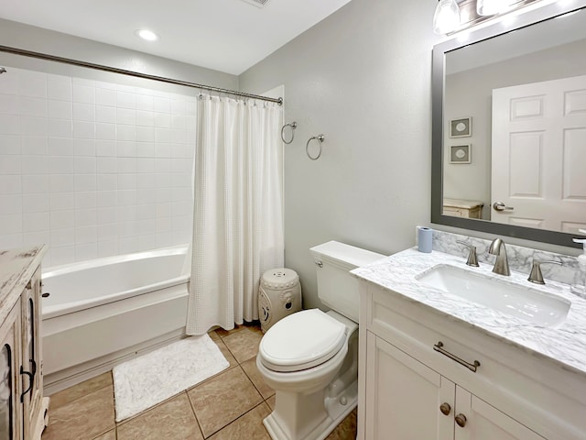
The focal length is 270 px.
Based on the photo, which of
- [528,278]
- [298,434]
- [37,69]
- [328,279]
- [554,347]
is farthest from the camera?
[37,69]

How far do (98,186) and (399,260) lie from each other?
2459mm

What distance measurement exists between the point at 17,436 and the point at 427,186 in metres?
1.91

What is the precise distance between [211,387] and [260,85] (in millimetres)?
2503

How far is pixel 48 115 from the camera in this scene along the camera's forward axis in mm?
2045

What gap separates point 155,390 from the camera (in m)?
1.61

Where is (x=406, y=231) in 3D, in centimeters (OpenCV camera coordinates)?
(63, 6, 149)

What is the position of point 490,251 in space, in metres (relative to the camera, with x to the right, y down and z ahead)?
(0.81, 0.13, 1.08)

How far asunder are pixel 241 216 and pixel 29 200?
1588 millimetres

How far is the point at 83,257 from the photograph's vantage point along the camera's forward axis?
226cm

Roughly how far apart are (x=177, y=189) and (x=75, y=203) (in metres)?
0.82

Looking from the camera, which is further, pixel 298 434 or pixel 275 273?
pixel 275 273

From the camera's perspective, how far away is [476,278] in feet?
3.57

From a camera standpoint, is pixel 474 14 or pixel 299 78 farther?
pixel 299 78

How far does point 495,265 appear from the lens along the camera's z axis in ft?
3.51

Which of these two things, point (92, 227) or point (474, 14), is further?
point (92, 227)

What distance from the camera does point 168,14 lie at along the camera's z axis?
179 centimetres

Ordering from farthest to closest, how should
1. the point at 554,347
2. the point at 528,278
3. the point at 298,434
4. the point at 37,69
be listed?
the point at 37,69 → the point at 298,434 → the point at 528,278 → the point at 554,347

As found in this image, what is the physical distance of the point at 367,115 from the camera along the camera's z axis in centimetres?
162

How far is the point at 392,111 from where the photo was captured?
1.49 m

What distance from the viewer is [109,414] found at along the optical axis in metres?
1.45

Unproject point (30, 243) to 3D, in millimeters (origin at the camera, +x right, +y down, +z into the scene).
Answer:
(-2011, 179, 2037)

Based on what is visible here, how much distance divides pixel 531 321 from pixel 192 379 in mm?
1783
